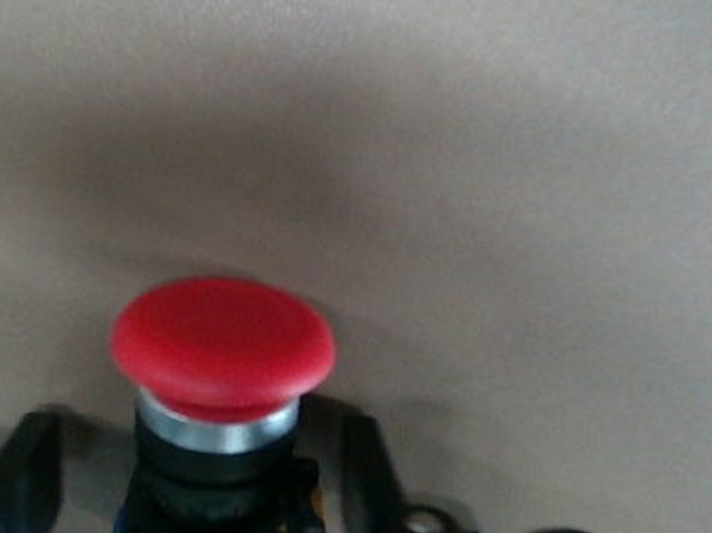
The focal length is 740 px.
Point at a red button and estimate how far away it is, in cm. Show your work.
Position in the image: (225, 349)
Endpoints: (113, 350), (334, 350)
Size in the image = 334 - 113 = 221 px
Physical size: about 3.8 cm
Distance = focal length * physical size / size in the image = 740 * 3.8 / 221 = 12.7 cm
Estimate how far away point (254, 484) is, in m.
0.127
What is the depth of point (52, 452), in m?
0.152
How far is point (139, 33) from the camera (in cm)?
13.5
